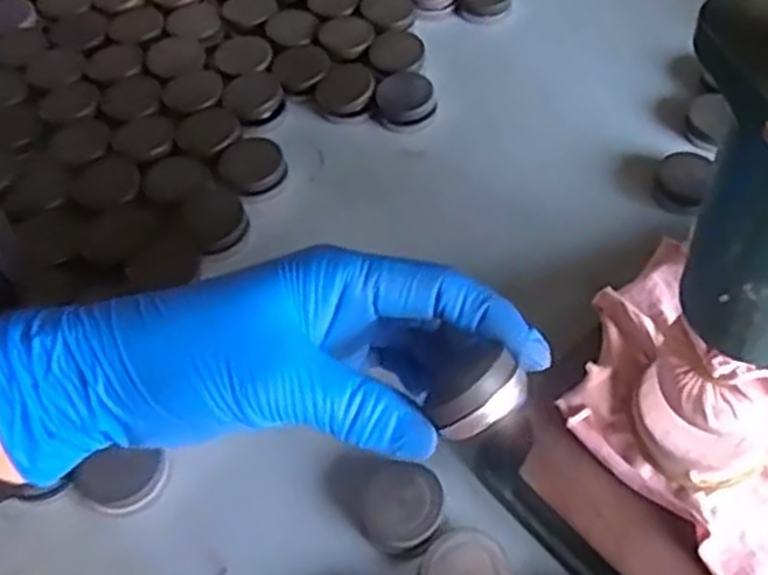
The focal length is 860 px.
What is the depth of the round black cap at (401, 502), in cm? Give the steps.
Edges: (399, 461), (399, 555)
True size ≈ 3.7 cm
Apparent size = 555 - 461 = 94 px
Distance from the camera = focal length × true size / apparent size = 860 × 3.7 / 94 = 33.9 cm
